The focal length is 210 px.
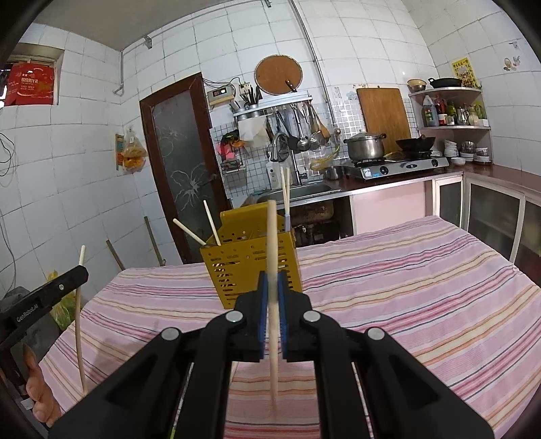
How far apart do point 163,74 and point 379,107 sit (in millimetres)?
1901

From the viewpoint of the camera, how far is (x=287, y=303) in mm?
90

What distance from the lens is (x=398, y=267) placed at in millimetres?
336

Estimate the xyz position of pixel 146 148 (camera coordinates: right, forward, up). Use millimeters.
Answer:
(-1138, 1564, 665)

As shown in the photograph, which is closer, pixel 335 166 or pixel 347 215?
pixel 347 215

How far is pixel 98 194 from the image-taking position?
1.189 m

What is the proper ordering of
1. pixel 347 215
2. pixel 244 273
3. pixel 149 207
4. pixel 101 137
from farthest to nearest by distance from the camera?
1. pixel 149 207
2. pixel 101 137
3. pixel 347 215
4. pixel 244 273

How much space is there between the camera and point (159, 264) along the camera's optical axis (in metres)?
1.817

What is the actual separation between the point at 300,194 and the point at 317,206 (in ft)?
0.433

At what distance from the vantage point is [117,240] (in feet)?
4.377

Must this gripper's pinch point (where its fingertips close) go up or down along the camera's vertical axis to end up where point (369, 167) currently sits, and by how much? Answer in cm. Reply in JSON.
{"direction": "up", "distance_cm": 34.3}

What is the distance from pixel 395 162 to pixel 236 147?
1.111 m

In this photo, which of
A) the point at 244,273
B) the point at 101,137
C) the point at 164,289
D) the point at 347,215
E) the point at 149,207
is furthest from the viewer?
the point at 149,207

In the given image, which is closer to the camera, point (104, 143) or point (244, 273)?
point (244, 273)

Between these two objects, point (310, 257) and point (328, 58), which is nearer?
point (310, 257)

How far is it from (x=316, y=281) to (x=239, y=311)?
1.045ft

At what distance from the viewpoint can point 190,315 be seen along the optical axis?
1.156 feet

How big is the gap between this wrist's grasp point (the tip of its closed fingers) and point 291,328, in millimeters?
55

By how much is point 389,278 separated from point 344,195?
764mm

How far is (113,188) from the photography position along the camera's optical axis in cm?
136.0

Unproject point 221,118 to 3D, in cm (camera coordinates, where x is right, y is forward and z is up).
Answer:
(-39.6, 147.1, 81.5)

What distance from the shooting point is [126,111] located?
1445mm

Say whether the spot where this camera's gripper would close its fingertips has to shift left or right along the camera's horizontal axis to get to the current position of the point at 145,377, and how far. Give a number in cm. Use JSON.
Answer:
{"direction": "left", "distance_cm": 4.4}

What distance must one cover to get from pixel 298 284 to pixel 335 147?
54.96 inches

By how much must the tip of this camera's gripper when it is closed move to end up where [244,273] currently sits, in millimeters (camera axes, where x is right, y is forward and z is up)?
(-45, 206, -49)

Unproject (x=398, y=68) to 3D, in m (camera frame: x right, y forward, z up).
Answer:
(1.146, 1.229, 1.389)

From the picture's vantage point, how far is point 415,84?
117.0 centimetres
